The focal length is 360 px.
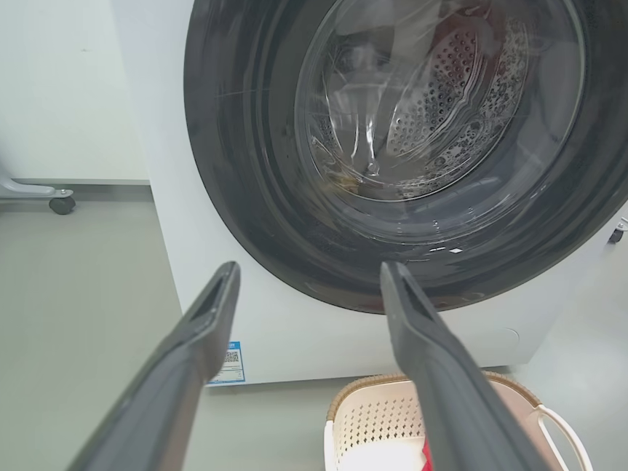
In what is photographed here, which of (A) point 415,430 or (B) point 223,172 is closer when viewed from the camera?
(B) point 223,172

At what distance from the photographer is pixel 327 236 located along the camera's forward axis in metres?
0.42

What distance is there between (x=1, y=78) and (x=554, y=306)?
1.37 meters

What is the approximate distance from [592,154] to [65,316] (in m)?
0.93

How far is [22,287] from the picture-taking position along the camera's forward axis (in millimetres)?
778

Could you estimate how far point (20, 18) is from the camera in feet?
2.78

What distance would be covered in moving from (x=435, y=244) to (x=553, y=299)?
0.25m

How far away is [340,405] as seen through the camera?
458 millimetres

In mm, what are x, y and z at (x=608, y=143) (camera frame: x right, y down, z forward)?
(321, -100, 386)

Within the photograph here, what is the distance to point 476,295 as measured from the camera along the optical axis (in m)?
0.47

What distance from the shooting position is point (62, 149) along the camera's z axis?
104.8cm

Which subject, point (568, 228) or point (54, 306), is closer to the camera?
point (568, 228)

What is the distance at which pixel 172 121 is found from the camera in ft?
1.14

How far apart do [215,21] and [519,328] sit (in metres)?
0.60

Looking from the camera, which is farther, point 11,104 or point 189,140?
point 11,104

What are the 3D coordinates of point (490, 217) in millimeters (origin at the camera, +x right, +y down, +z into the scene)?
(225, -22, 453)

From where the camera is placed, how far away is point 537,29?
0.35m

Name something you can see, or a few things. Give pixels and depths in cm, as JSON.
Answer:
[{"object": "basket", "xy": [380, 427], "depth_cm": 51.9}]
